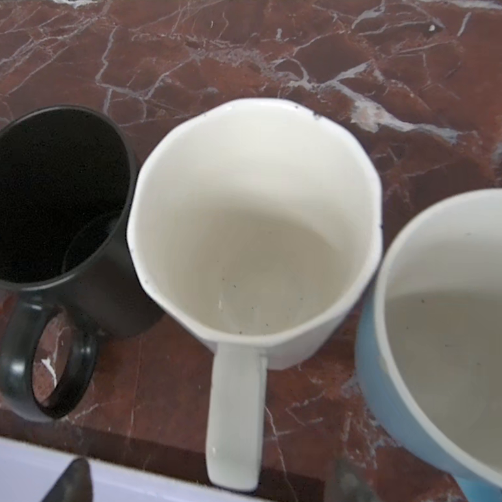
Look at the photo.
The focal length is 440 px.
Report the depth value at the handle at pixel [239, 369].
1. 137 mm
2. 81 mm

1. 137 mm

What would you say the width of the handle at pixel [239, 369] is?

17 mm

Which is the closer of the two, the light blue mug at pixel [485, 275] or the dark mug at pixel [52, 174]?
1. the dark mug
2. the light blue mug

2. the light blue mug

